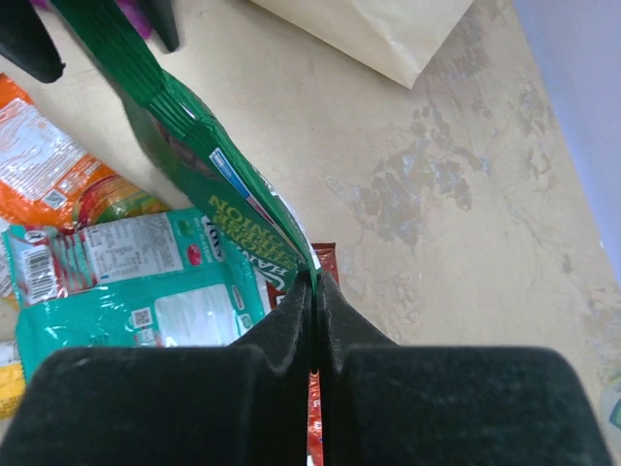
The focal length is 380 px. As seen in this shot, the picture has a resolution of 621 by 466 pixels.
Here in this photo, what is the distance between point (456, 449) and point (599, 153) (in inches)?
22.61

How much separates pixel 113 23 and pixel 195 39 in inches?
11.40

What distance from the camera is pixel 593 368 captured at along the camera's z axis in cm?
44.5

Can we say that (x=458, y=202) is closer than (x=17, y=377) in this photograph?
No

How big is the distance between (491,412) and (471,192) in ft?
1.437

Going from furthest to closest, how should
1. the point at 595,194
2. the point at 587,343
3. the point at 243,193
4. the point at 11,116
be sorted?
the point at 595,194
the point at 587,343
the point at 11,116
the point at 243,193

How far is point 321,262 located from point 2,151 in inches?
10.16

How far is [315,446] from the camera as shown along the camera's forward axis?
291 millimetres

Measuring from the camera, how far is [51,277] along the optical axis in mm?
241

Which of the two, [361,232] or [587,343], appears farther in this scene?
[587,343]

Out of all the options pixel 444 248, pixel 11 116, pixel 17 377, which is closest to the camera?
pixel 17 377

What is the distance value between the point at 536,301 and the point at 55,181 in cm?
48.6

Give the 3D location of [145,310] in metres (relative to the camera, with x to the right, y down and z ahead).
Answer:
(-0.121, 0.051, 0.266)

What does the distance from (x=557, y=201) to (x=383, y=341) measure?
0.489 meters

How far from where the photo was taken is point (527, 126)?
476 millimetres

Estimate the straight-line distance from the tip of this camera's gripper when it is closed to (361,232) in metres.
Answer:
0.240

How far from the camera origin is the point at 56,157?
27.3 cm

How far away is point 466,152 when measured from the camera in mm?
440

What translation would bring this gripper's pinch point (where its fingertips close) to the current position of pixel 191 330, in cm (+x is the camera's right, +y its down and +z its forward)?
(-9.2, 5.3, 13.3)

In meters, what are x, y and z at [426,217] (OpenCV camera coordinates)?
(0.118, -0.021, 0.410)

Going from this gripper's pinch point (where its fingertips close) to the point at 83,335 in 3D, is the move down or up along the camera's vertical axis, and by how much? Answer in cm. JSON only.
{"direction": "down", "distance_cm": 4.7}

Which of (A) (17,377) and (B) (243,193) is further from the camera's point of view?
(A) (17,377)

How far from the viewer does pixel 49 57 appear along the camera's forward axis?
130mm

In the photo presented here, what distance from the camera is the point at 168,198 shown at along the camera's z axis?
33.4cm

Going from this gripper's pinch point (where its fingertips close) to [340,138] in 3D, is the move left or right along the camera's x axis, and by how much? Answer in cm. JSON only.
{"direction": "right", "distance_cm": 2.5}

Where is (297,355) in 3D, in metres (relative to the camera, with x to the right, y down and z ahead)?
(-0.004, 0.023, 0.074)

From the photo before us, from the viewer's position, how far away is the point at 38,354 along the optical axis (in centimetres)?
23.5
